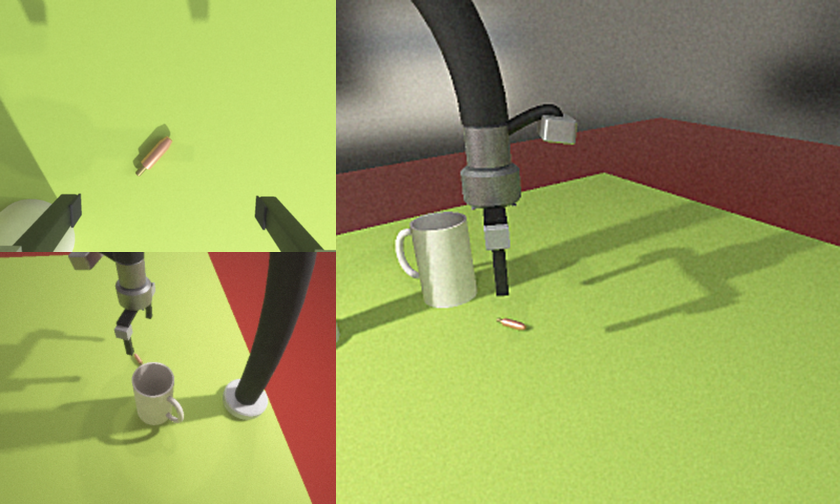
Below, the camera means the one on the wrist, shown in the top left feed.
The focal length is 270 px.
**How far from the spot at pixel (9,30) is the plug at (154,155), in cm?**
~15.0 centimeters

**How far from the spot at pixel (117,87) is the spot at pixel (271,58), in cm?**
~12.7 centimeters

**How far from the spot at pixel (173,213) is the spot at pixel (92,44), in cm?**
~16.0 centimeters

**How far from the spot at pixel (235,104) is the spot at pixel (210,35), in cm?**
~5.9 centimeters

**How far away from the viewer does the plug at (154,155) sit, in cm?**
~22.3 centimeters

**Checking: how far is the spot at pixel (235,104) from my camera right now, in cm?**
~22.7 centimeters

